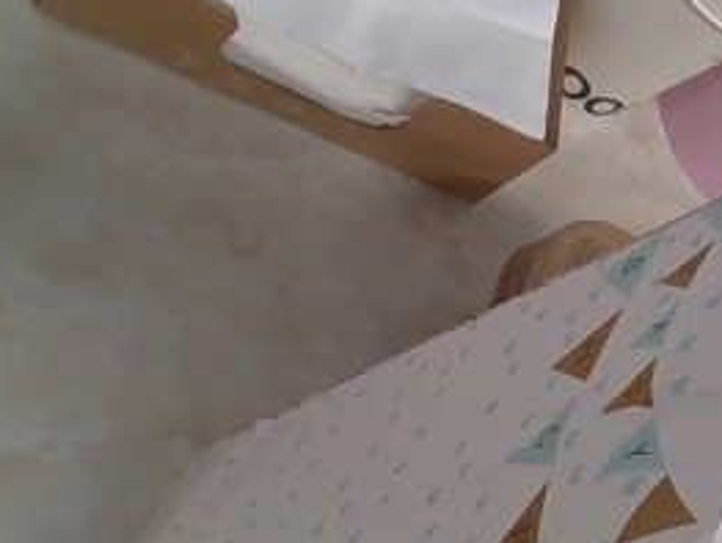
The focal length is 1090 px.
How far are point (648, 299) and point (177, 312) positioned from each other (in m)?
0.249

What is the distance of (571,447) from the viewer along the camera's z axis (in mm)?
165

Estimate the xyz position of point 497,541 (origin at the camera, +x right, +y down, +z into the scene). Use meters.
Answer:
(0.021, 0.041, 0.164)

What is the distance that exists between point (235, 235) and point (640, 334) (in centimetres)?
27.0

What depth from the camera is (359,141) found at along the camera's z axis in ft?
1.513

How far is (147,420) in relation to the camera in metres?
0.382

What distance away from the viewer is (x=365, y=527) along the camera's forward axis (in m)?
0.209

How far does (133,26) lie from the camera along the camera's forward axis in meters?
0.413

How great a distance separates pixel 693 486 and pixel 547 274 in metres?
0.274

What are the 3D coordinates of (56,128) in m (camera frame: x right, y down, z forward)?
(-0.110, -0.052, 0.403)

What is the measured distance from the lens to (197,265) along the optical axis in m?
0.413

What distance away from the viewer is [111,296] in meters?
0.392

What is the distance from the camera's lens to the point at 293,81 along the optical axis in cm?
42.7

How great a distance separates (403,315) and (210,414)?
99mm

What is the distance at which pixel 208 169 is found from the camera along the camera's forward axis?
429mm

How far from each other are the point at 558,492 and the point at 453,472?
0.037 metres

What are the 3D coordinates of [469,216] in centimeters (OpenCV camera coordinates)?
(5.0, -2.5, 49.2)

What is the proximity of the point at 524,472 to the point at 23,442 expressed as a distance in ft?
0.761
